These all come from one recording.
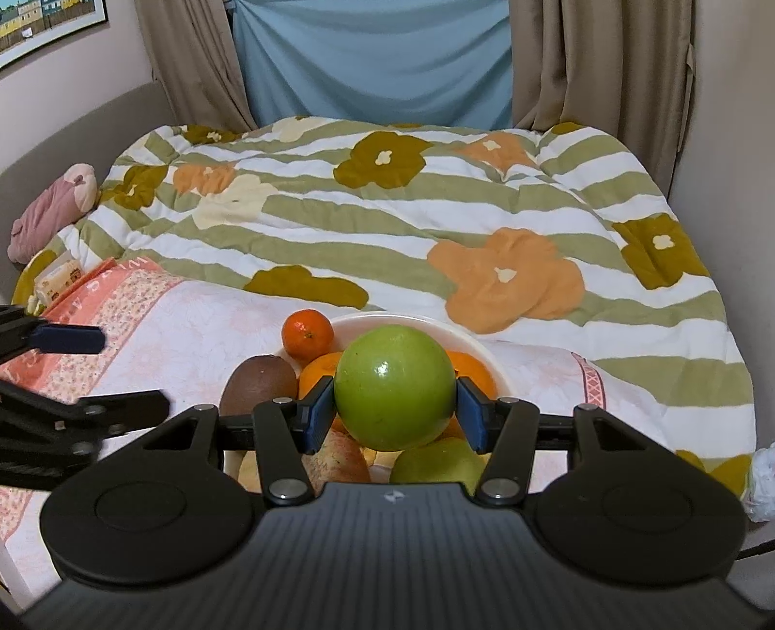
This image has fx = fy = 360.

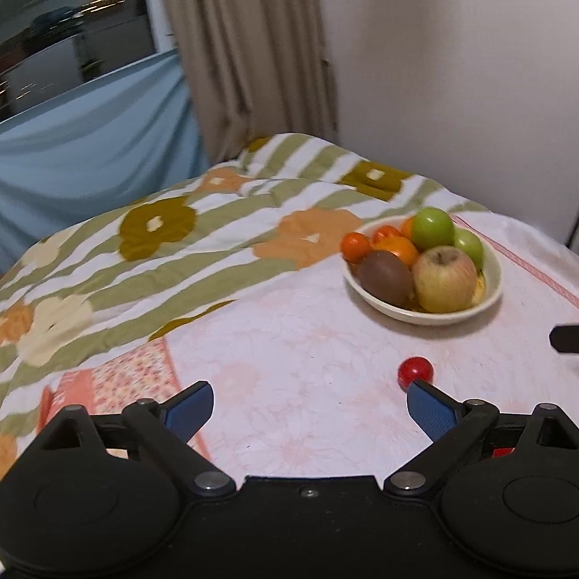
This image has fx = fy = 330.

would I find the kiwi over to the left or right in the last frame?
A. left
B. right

B

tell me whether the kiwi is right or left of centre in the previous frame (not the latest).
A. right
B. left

B

